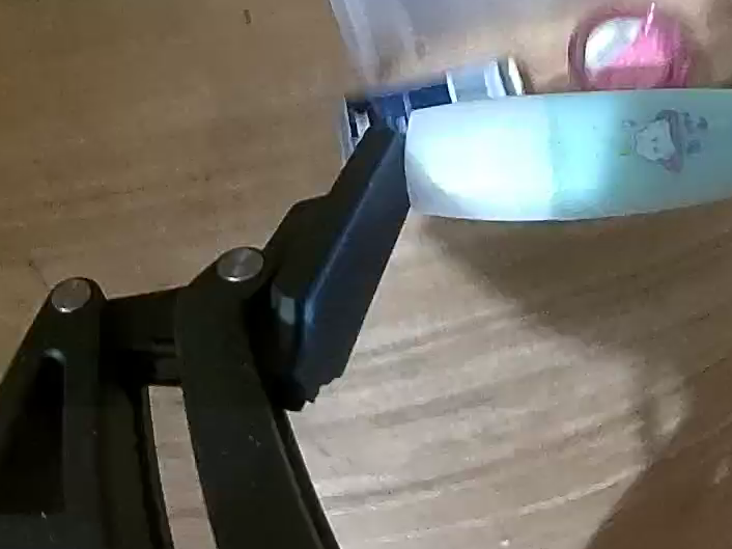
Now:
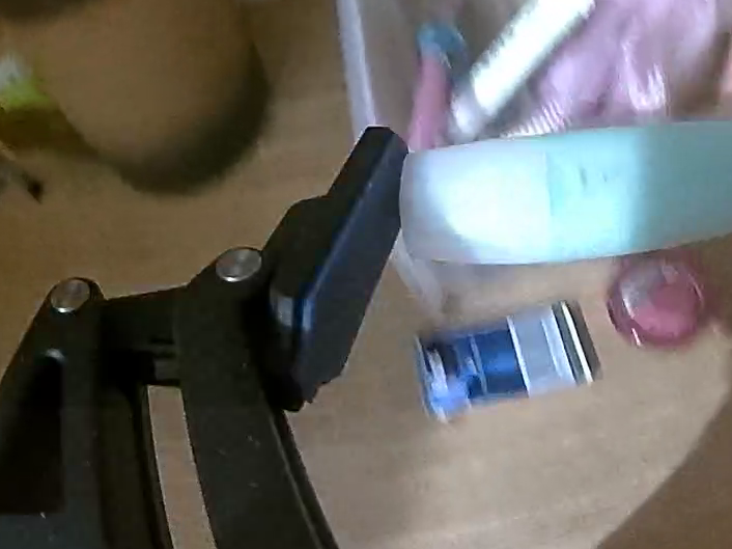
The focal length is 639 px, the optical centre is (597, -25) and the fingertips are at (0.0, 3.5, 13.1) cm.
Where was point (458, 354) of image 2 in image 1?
[388, 114]
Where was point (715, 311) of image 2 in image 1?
[685, 74]
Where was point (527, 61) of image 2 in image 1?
out of view
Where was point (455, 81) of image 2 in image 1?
out of view
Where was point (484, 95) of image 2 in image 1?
out of view
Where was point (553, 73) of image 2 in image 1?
out of view
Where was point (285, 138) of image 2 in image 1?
out of view
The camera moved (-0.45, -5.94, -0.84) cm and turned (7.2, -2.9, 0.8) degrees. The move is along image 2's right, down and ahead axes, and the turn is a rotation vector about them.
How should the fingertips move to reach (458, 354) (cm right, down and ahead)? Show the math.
Same point in image 1: (388, 114)
Lens distortion: too large to triangulate
Depth ≈ 17.2 cm
Right of the camera ≈ -4.4 cm
Down from the camera ≈ 11.9 cm
Offset = (right, down, depth) - fingertips = (-4.4, 11.9, 17.2) - (0.0, 3.5, 13.1) = (-4.4, 8.4, 4.1) cm
Between the fingers? no
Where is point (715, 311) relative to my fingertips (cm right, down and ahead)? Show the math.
Same point in image 1: (685, 74)
Lens distortion: too large to triangulate
Depth ≈ 18.4 cm
Right of the camera ≈ 3.9 cm
Down from the camera ≈ 10.9 cm
Offset = (right, down, depth) - fingertips = (3.9, 10.9, 18.4) - (0.0, 3.5, 13.1) = (3.9, 7.4, 5.3) cm
Between the fingers? no
